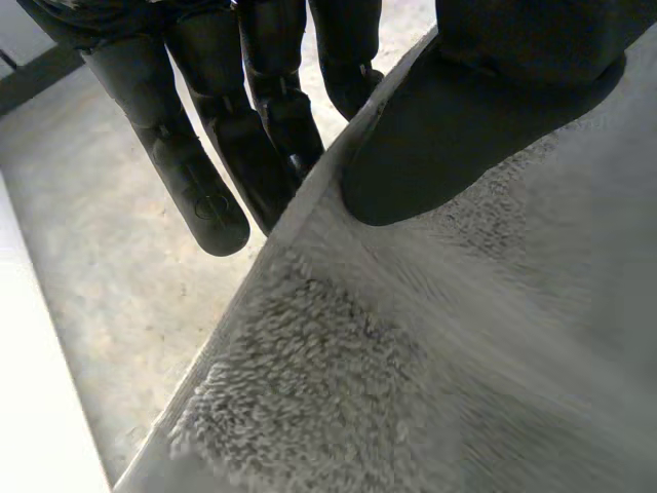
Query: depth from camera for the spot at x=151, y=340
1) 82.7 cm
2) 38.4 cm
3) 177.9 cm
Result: 1) 82.7 cm
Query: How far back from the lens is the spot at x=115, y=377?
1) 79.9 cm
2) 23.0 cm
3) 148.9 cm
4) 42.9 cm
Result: 1) 79.9 cm
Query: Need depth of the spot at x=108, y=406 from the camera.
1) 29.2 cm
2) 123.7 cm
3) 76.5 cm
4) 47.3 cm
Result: 3) 76.5 cm
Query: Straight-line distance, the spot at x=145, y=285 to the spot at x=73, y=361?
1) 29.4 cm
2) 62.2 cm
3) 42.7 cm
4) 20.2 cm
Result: 4) 20.2 cm
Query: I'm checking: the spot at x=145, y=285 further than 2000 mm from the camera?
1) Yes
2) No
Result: 2) No
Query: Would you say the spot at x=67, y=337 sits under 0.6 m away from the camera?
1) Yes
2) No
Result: 2) No
